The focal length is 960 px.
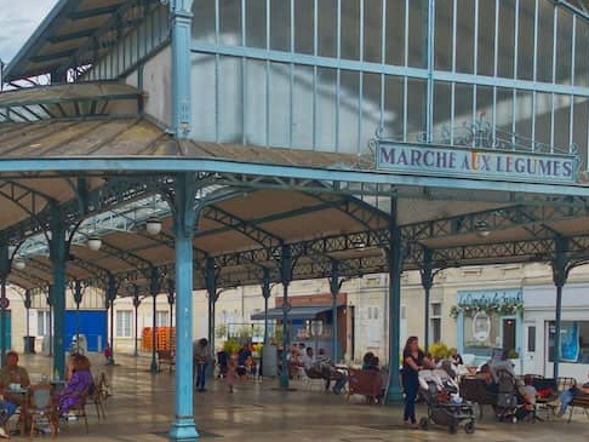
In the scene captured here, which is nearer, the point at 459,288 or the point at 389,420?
the point at 389,420

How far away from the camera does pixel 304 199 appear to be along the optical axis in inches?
756

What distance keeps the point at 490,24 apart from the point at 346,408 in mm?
8407

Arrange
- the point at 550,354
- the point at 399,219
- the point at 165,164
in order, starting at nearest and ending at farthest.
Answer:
the point at 165,164
the point at 399,219
the point at 550,354

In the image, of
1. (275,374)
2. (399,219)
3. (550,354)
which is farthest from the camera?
(550,354)

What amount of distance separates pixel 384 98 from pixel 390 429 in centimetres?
555

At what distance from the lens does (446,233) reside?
66.1ft

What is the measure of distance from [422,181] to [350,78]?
2.18 metres

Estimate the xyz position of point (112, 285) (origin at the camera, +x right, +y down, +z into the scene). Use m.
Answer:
(-7.27, 2.56, 38.29)

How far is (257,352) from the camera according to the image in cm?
3307

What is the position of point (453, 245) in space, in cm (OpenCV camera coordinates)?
(390, 58, 2405)

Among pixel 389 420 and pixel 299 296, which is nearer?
pixel 389 420

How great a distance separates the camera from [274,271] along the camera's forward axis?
30736 mm

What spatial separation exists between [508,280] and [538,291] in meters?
1.82

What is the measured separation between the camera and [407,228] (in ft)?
69.6

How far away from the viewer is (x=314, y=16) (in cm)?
1458

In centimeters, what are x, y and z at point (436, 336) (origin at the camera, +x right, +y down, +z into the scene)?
(609, 492, 4224)

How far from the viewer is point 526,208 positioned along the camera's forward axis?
61.1 feet

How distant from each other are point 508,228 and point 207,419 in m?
7.07

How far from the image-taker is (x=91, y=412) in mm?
18260

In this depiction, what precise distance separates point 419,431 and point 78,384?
5631 mm

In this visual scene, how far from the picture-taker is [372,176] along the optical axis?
13.5 metres

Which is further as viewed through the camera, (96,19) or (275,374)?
(275,374)
